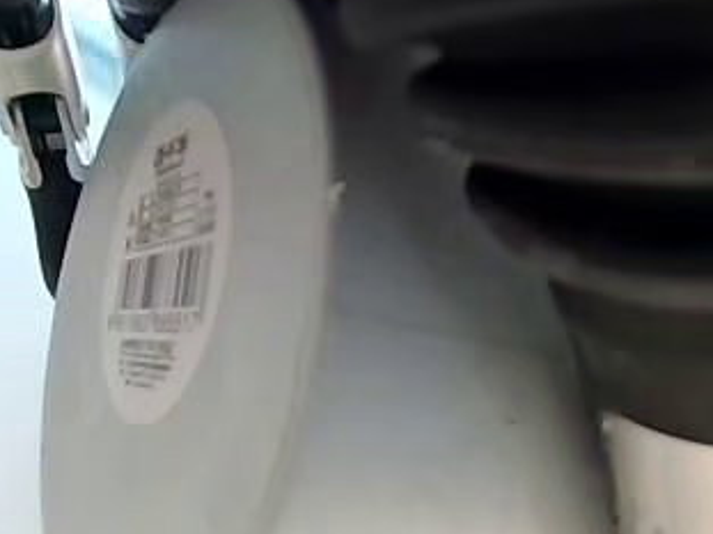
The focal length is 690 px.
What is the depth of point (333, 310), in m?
0.064
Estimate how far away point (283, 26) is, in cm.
7.5
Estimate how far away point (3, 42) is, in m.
0.130
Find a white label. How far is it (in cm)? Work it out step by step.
Pixel: (173, 218)
Endpoints: (145, 422), (189, 102)
Apparent size = √((189 - 145)² + (422 - 102)²) = 323 px
Physical size ≈ 4.0 cm
Distance = focal length · physical size / apparent size = 690 · 4.0 / 323 = 8.5 cm
